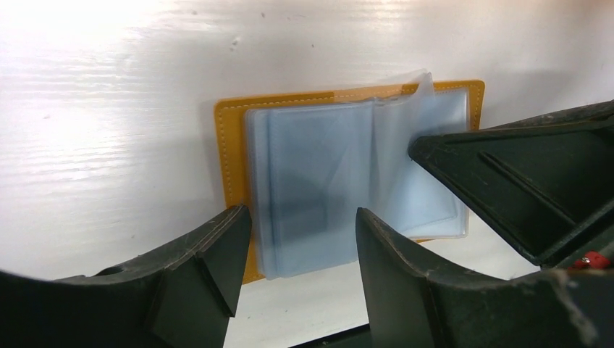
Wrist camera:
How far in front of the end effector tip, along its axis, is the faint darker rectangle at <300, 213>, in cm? Approx. 0.8cm.
